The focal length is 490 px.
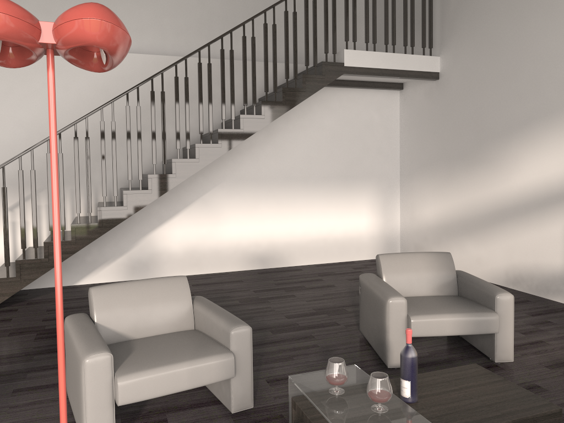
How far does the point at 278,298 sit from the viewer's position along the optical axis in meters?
5.49

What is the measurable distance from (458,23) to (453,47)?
0.30 m

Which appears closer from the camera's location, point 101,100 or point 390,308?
point 390,308

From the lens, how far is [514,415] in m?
2.34

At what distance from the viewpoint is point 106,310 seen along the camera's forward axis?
3063 millimetres

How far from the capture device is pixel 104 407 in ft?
8.09

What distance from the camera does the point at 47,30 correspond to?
3.43 feet

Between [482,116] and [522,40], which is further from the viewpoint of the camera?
[482,116]

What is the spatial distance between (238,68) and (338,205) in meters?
2.54

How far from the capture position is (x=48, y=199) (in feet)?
17.2

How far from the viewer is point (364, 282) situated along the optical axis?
4.02 metres

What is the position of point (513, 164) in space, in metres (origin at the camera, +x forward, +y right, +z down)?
(5.69, 2.70, -0.33)

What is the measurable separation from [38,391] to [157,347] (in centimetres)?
105

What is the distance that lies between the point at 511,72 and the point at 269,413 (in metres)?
4.75

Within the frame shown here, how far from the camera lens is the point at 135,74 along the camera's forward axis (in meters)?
6.43

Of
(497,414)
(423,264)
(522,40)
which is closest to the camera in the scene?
(497,414)

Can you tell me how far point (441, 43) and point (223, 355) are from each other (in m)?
5.68

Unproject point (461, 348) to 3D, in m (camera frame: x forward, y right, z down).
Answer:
(3.89, 1.43, 1.24)

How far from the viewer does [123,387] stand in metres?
2.45

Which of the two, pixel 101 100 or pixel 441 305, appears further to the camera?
pixel 101 100

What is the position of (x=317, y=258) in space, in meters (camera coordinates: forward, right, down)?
(7.44, 0.54, 1.01)

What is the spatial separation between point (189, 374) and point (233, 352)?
30 cm

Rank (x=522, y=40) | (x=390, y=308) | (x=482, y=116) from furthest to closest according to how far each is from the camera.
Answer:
(x=482, y=116) → (x=522, y=40) → (x=390, y=308)
